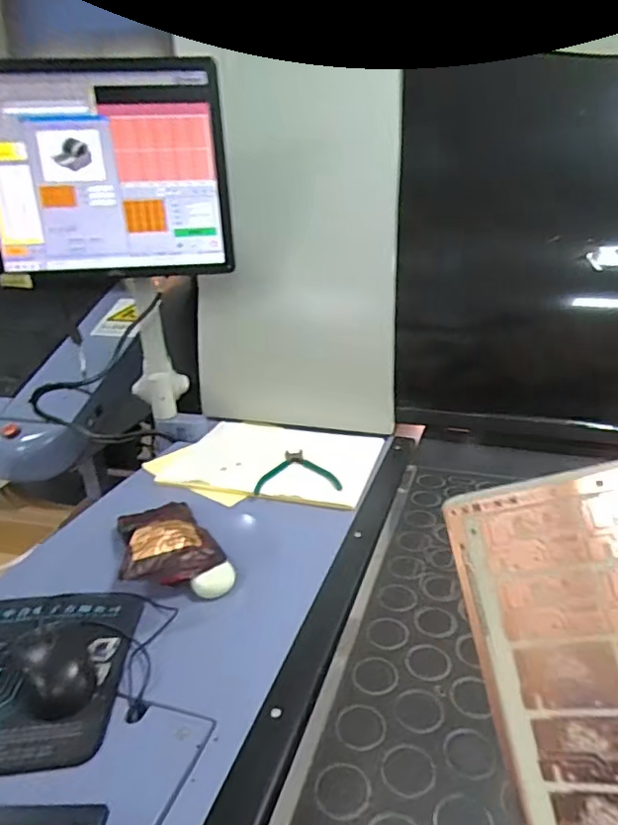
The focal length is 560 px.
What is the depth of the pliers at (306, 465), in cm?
87.1
